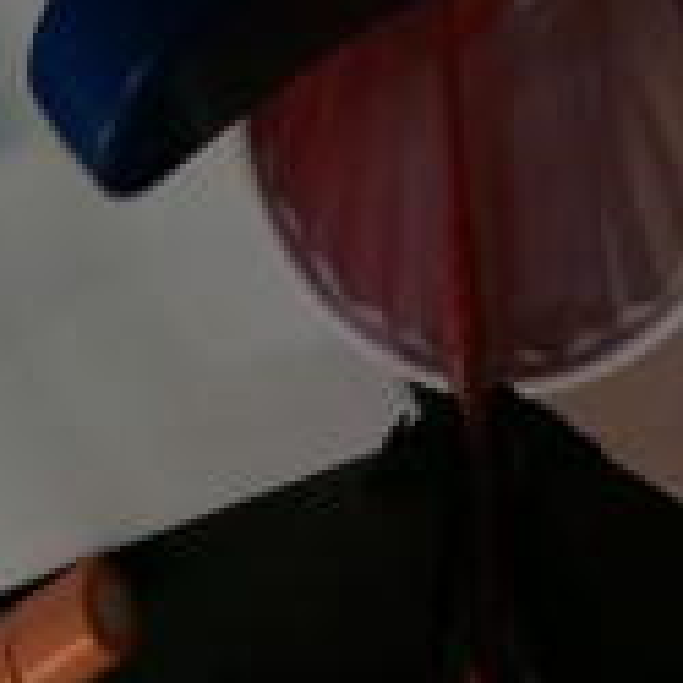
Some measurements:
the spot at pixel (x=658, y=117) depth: 17 centimeters
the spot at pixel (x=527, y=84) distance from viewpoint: 20 centimeters
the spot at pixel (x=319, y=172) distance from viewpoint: 18 centimeters
